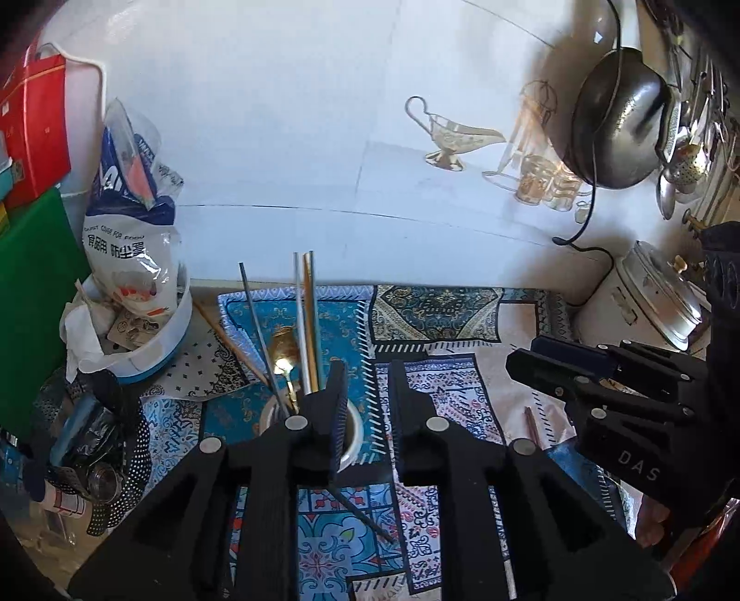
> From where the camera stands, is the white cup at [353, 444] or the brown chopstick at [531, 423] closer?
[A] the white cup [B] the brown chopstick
[A] the white cup
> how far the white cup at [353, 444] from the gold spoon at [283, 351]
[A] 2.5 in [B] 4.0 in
[B] 4.0 in
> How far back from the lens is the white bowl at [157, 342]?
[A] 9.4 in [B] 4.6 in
[A] 9.4 in
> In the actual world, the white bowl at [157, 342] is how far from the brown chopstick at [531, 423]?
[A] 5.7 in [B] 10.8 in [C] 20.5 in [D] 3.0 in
[C] 20.5 in
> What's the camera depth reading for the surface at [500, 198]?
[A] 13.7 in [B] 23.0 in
[A] 13.7 in
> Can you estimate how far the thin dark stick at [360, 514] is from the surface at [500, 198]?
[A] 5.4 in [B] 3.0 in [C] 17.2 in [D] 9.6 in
[C] 17.2 in
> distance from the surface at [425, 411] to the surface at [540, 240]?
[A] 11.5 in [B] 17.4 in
[B] 17.4 in
